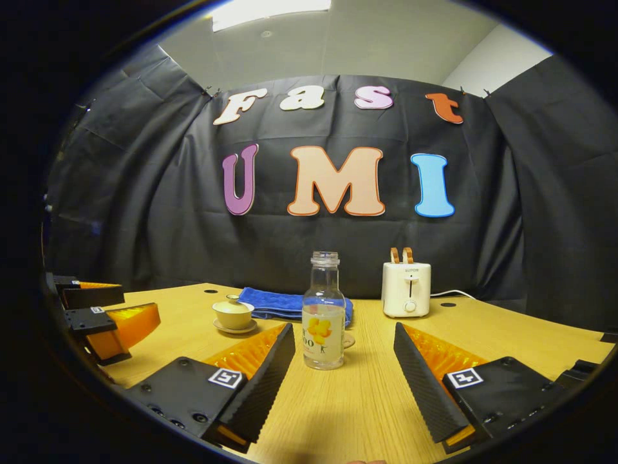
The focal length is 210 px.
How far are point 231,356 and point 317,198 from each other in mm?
740

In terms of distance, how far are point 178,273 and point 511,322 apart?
124.1 cm

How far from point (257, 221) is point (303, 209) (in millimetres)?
202

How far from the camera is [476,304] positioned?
48.6 centimetres

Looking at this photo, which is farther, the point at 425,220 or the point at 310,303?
the point at 425,220

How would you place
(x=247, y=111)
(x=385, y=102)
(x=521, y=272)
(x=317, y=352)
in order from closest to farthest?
(x=317, y=352)
(x=521, y=272)
(x=385, y=102)
(x=247, y=111)

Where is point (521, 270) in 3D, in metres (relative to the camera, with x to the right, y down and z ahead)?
(0.850, 0.177, 0.479)

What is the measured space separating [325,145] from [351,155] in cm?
12.8

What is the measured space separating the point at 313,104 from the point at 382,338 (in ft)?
3.788

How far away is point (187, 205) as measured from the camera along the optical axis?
2.953 feet

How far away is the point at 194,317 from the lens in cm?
41.0

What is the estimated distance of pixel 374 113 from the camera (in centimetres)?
81.6

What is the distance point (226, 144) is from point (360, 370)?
113.8 centimetres

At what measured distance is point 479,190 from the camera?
617 millimetres

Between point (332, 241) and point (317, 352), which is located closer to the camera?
point (317, 352)

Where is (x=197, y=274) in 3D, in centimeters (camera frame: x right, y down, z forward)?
(-53.1, 21.6, 84.3)

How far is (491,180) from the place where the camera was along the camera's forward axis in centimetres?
59.3

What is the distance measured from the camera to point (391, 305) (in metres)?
0.494

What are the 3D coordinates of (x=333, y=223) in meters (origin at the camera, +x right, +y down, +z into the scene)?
(0.094, -0.035, 0.774)

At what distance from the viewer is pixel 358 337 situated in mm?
372

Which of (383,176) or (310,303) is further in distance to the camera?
(383,176)

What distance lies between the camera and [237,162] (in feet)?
2.763

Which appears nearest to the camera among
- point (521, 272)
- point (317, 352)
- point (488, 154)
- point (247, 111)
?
point (317, 352)
